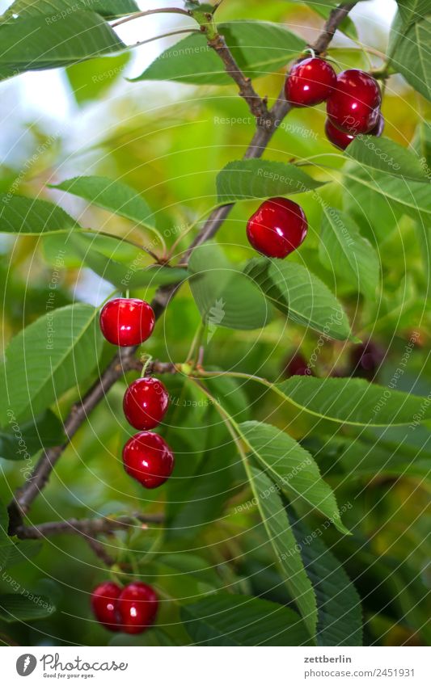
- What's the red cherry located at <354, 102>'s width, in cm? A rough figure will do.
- Around 2 centimeters, I'd say.
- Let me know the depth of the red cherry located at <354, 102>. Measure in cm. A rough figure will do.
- 36 centimeters or so.
